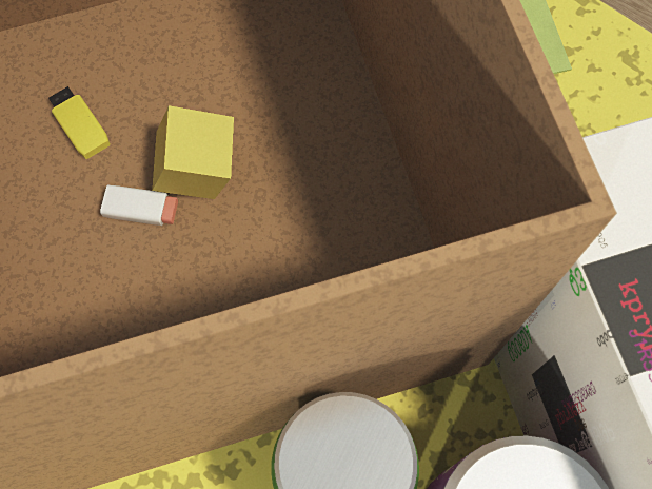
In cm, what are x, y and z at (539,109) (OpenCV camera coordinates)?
(7.1, -4.5, 28.1)

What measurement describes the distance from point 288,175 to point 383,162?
0.058 m

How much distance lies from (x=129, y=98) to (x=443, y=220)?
8.40 inches

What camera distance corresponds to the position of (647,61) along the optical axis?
533mm

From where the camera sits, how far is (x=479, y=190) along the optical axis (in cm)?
37.1

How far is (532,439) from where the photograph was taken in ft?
1.136

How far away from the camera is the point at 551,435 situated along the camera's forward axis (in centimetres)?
40.4

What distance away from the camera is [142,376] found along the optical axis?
0.877 ft

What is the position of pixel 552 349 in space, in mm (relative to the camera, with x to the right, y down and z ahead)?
(99, 46, 367)

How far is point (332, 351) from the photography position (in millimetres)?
317

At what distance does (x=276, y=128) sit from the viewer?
51.4cm

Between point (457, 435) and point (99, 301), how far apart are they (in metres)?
0.213

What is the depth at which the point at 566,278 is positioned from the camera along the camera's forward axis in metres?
0.328

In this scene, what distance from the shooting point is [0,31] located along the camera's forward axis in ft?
1.767

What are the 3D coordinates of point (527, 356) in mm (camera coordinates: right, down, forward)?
(97, 54, 406)
